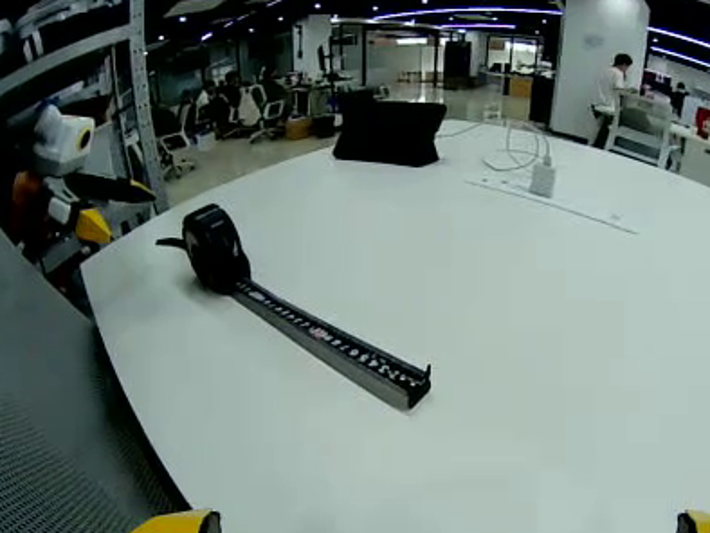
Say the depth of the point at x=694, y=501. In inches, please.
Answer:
5.2 inches
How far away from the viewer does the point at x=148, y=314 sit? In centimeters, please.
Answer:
39.4 centimeters
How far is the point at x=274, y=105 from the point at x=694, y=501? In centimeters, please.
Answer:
557.7 centimeters
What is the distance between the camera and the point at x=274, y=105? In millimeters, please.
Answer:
4966 millimeters
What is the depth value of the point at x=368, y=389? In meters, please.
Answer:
0.259 meters
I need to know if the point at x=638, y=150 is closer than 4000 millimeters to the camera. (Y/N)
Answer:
Y
